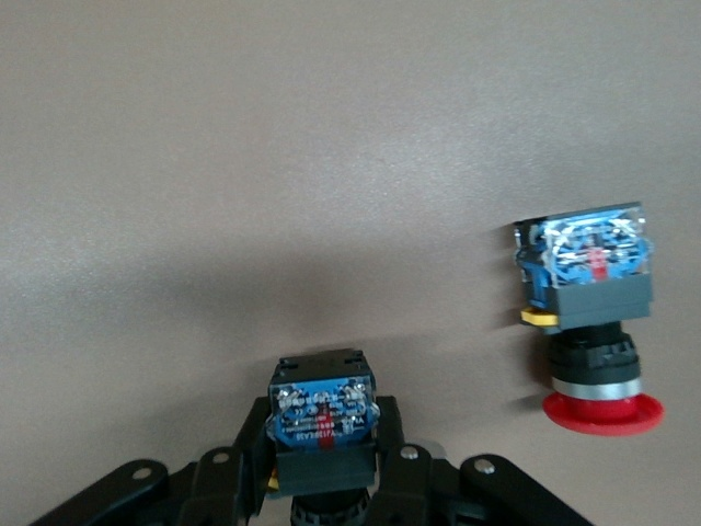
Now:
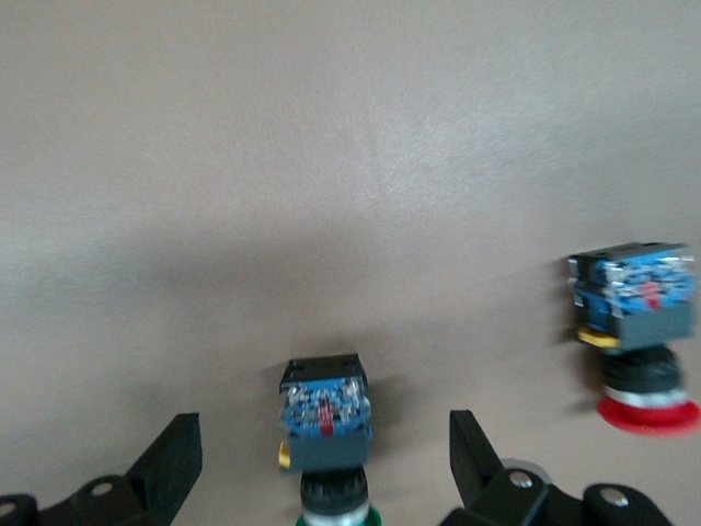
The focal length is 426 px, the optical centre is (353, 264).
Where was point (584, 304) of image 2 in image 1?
[527, 278]
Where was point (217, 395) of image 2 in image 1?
[113, 368]
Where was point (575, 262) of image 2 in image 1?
[519, 230]
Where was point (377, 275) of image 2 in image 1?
[290, 239]
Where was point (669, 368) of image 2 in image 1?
[622, 354]
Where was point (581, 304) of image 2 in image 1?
[525, 279]
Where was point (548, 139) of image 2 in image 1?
[486, 90]
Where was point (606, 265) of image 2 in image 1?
[547, 228]
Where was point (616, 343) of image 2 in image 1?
[554, 320]
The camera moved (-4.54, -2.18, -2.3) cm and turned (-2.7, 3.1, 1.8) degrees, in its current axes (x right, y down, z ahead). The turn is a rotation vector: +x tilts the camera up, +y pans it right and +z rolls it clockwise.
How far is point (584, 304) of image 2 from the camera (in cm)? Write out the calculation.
Same point in image 1: (527, 278)
Lens distortion: small
Without the rotation = (527, 278) rotated by (2.7, -3.1, -1.8) degrees = (501, 253)
Parallax in x = 501 - 584 = -83 px
Pixels from centre = 501 - 353 = 148 px
Depth = (focal length * move right - pixels from centre * move ahead) / parallax = (426 * (-4.54) - 148 * (-2.3)) / (-83) = (-1934.04 - (-340.4)) / (-83) = -1593.64 / (-83) = 19.2 cm
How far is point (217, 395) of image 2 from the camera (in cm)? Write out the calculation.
Same point in image 1: (113, 368)
Lens distortion: small
Without the rotation = (113, 368) rotated by (2.7, -3.1, -1.8) degrees = (88, 358)
Parallax in x = 88 - 217 = -129 px
Pixels from centre = 88 - 353 = -265 px
Depth = (focal length * move right - pixels from centre * move ahead) / parallax = (426 * (-4.54) - (-265) * (-2.3)) / (-129) = (-1934.04 - 609.5) / (-129) = -2543.54 / (-129) = 19.7 cm
